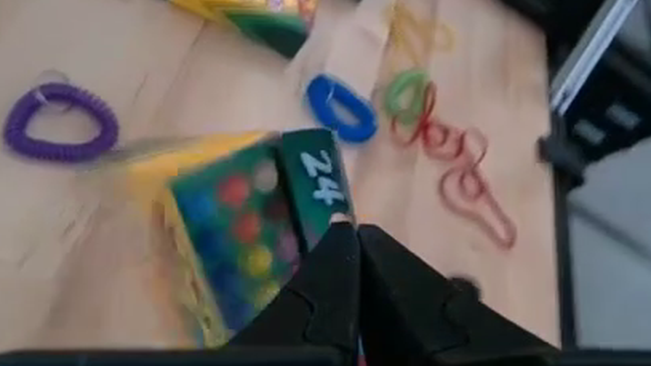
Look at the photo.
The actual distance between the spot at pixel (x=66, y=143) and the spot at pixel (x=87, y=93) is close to 1.2 in.
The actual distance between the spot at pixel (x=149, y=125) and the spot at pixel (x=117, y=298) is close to 4.0 in.
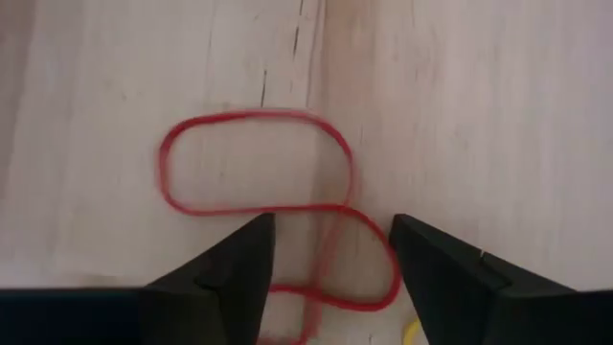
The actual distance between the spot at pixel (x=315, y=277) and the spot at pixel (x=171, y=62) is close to 3.7 in.
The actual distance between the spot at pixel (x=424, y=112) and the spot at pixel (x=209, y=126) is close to 3.1 in.
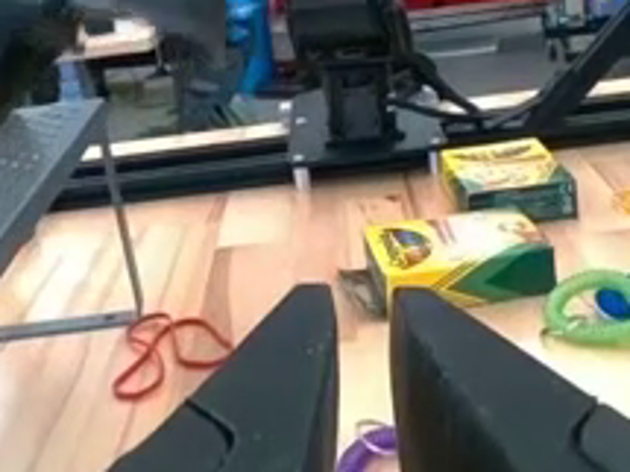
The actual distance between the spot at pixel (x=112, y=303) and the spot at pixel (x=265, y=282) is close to 3.8 in.
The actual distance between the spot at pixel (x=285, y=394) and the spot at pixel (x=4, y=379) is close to 19.4 in.
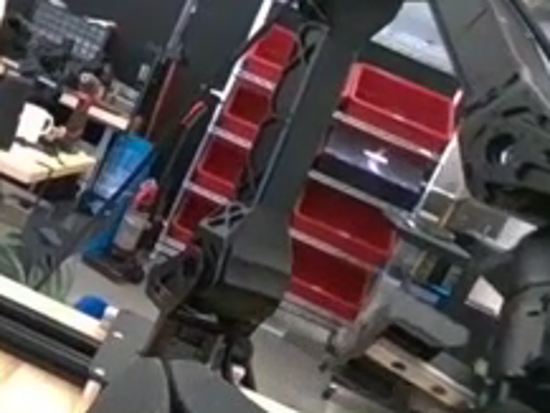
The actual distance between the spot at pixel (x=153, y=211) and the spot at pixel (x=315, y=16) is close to 119.7 in.
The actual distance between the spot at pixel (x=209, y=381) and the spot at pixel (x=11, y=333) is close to 23.8 in.
